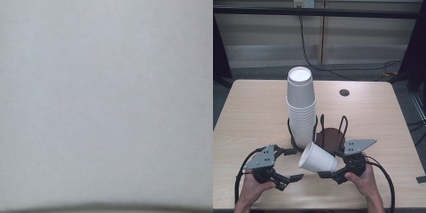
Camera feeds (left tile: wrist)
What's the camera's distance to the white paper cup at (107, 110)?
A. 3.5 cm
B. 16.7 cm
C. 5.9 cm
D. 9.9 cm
C
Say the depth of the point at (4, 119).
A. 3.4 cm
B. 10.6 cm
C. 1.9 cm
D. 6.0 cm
D
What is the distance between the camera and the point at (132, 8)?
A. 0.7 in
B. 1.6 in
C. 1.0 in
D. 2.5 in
D
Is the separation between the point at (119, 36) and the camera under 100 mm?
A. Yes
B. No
A
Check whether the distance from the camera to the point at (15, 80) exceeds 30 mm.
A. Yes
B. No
A
